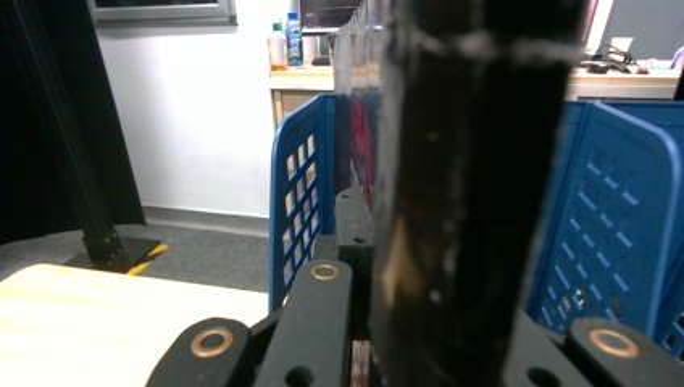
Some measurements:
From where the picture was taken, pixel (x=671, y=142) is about 13.9 cm away.
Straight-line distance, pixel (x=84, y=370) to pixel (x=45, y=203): 139.2 cm.
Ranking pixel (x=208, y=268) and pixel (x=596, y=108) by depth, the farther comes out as pixel (x=208, y=268).
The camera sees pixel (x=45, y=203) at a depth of 139.4 cm.
